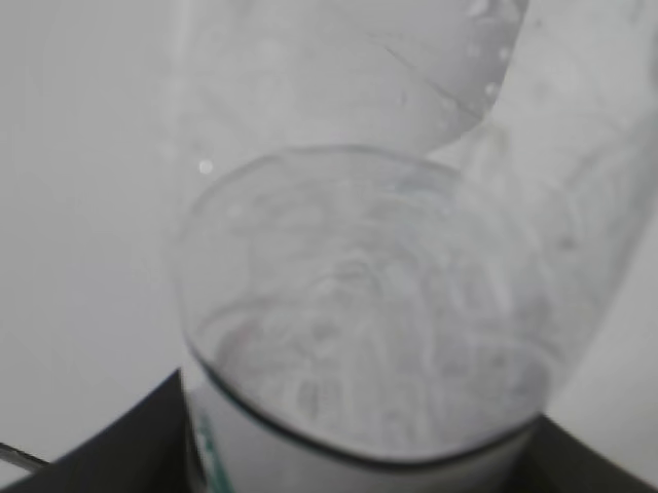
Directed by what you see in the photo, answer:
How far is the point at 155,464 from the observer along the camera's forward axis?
70mm

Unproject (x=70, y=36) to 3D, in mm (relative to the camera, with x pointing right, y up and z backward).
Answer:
(-124, 93, -244)

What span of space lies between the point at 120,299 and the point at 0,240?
0.208ft

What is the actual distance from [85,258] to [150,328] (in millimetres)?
49

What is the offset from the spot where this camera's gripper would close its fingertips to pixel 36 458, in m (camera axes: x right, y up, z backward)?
(-0.151, -0.085, -0.138)

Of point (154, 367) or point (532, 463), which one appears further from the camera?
point (154, 367)

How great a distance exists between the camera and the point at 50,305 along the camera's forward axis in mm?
262

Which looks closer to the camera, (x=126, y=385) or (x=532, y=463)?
(x=532, y=463)

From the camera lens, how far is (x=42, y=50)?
24.2 cm

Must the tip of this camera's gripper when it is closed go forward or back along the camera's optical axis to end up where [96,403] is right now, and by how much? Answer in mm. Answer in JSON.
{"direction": "forward", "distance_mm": 146}

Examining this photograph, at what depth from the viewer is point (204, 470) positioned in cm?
7.6

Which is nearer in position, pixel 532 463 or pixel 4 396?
pixel 532 463

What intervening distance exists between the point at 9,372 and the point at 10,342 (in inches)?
0.57

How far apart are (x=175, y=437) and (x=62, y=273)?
0.22 metres

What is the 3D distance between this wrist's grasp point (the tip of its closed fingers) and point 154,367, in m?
0.19

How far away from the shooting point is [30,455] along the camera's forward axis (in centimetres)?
25.7

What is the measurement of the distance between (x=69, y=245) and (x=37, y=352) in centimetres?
5.7

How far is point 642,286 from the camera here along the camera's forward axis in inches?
8.78

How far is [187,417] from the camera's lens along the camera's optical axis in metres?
0.08

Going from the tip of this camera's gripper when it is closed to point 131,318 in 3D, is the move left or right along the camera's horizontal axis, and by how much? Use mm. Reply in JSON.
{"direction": "left", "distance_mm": 108}

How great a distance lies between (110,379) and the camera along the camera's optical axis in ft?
0.89

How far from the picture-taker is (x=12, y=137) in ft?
0.81

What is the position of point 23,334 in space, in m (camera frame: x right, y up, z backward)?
(-0.155, -0.053, -0.258)

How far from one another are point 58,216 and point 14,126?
0.152 ft

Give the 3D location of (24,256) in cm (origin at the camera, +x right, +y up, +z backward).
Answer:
(-15.3, -1.3, -25.6)
